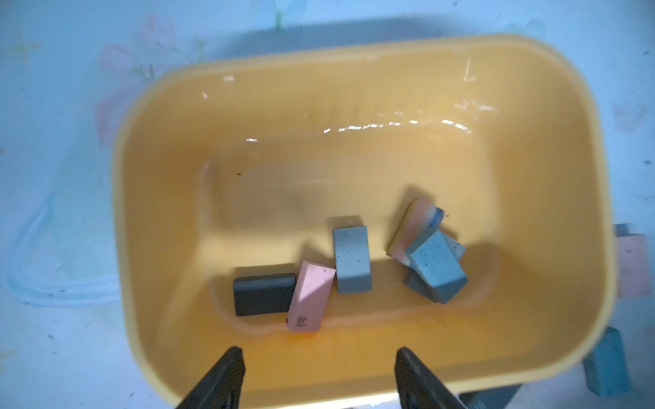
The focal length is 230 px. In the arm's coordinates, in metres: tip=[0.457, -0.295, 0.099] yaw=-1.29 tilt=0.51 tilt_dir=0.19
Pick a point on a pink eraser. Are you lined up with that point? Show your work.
Pink eraser: pixel (312, 284)
Where the gripper would land: (317, 297)
Error right in the picture ~ -0.003 m
Error up in the picture ~ 0.008 m
Picture right, in the arm's axes = (cos(yaw), sin(yaw)) = (cos(-1.29), sin(-1.29)) = (0.277, -0.961)
Picture up, in the arm's axes = (-sin(yaw), cos(yaw)) = (0.961, 0.277)
Move = error right * picture right + error up * picture up = -0.003 * (0.277, -0.961) + 0.008 * (0.961, 0.277) = (0.007, 0.005) m
Goal = tip + move = (0.457, -0.295) + (0.007, 0.005) = (0.464, -0.290) m
Length of the move = sqrt(0.007**2 + 0.005**2) = 0.009 m
Lined up (within 0.02 m)? 0.009 < 0.02, so yes
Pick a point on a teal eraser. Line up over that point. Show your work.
Teal eraser: pixel (431, 256)
Where the gripper would land: (317, 297)
Error right in the picture ~ 0.073 m
Error up in the picture ~ 0.027 m
Picture right, in the arm's axes = (cos(yaw), sin(yaw)) = (cos(-1.29), sin(-1.29)) = (0.277, -0.961)
Picture up, in the arm's axes = (-sin(yaw), cos(yaw)) = (0.961, 0.277)
Move = error right * picture right + error up * picture up = 0.073 * (0.277, -0.961) + 0.027 * (0.961, 0.277) = (0.046, -0.063) m
Goal = tip + move = (0.457, -0.295) + (0.046, -0.063) = (0.503, -0.358) m
Length of the move = sqrt(0.046**2 + (-0.063)**2) = 0.078 m
Lined up before the move (within 0.02 m)? 0.078 >= 0.02, so no
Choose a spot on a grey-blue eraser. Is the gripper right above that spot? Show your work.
Grey-blue eraser: pixel (351, 237)
Where the gripper would land: (317, 297)
Error right in the picture ~ 0.024 m
Error up in the picture ~ 0.037 m
Picture right, in the arm's axes = (cos(yaw), sin(yaw)) = (cos(-1.29), sin(-1.29)) = (0.277, -0.961)
Picture up, in the arm's axes = (-sin(yaw), cos(yaw)) = (0.961, 0.277)
Move = error right * picture right + error up * picture up = 0.024 * (0.277, -0.961) + 0.037 * (0.961, 0.277) = (0.042, -0.013) m
Goal = tip + move = (0.457, -0.295) + (0.042, -0.013) = (0.499, -0.308) m
Length of the move = sqrt(0.042**2 + (-0.013)**2) = 0.044 m
Lined up (within 0.02 m)? 0.044 >= 0.02, so no
